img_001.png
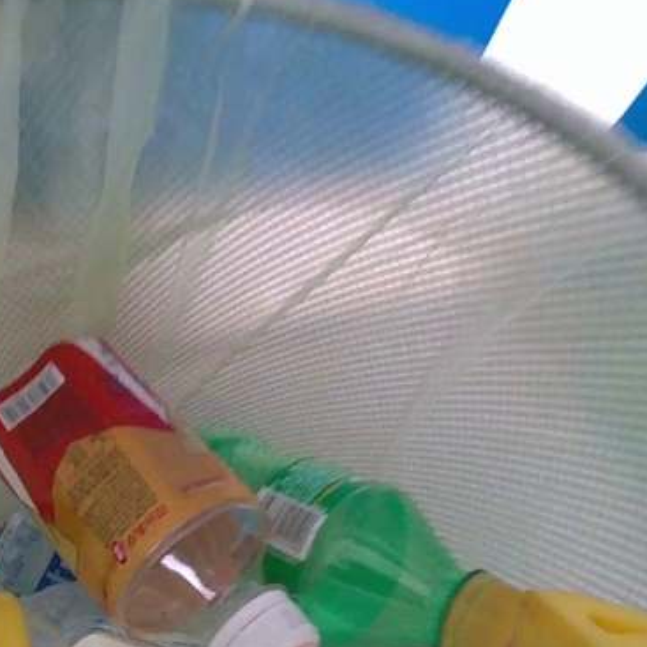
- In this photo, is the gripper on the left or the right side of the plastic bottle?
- Right
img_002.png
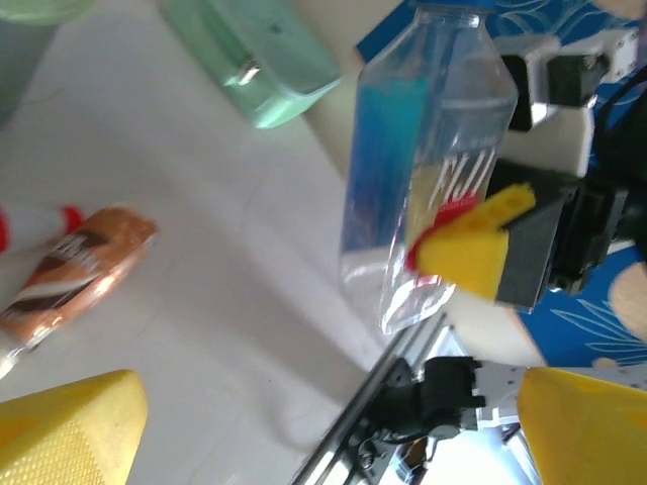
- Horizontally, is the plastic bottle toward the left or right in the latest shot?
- Right
